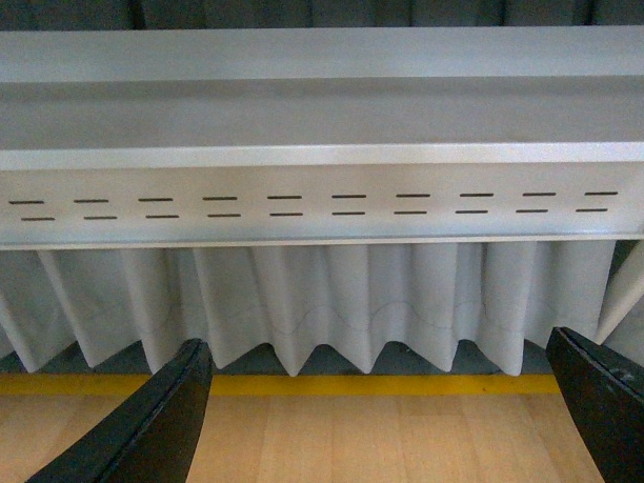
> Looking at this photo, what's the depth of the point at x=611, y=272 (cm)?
About 70.5 centimetres from the camera.
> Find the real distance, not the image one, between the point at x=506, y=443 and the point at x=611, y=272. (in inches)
Approximately 13.5 inches.
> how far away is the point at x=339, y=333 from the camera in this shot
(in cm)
Maybe 75.7 centimetres.
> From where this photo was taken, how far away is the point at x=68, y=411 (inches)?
Approximately 29.0 inches.
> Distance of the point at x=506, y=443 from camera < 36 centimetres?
No
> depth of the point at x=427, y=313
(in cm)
Somewhere near 74.2 centimetres.
